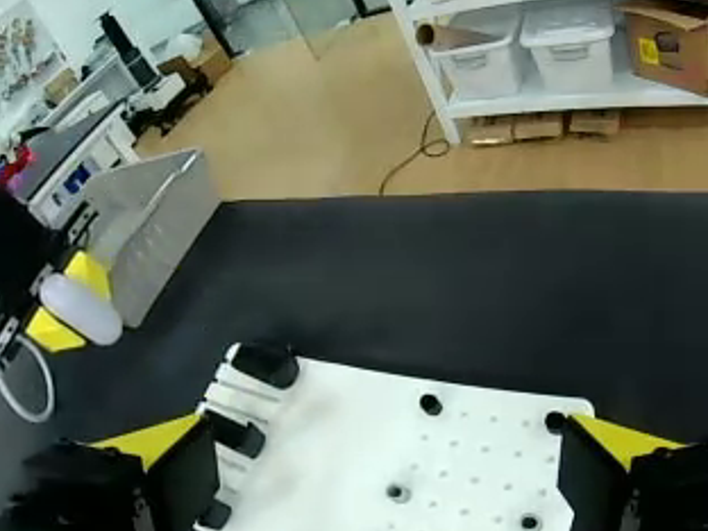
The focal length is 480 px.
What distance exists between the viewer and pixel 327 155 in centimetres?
217.8

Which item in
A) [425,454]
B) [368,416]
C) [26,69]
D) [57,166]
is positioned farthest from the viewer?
[26,69]

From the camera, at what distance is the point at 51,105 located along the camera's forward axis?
11.986 ft

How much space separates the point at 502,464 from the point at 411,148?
1.777 meters

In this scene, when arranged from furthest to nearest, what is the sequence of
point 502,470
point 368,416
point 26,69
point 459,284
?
1. point 26,69
2. point 459,284
3. point 368,416
4. point 502,470

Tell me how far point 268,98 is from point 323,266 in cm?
287.1

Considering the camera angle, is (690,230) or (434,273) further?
(434,273)

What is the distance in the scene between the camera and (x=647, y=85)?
1.294m

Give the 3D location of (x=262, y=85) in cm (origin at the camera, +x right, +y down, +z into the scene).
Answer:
(-69.1, -130.5, 329.2)

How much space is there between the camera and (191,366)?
436mm

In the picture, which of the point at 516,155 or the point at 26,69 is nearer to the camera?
the point at 516,155

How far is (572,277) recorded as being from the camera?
0.315m

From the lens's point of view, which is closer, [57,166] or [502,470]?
[502,470]

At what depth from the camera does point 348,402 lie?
0.325 metres

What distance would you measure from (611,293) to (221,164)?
2639mm

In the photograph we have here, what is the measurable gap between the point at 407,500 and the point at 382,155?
1824 millimetres

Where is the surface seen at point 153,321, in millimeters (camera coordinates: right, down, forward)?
(-231, 64, 515)

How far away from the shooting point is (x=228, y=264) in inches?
20.52

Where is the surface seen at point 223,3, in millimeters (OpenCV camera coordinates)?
(-1250, -2375, 3820)

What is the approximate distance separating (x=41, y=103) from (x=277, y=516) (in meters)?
4.698

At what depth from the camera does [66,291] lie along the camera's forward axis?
23.3cm

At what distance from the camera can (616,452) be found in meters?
0.078

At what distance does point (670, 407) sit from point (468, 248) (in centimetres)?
20.5
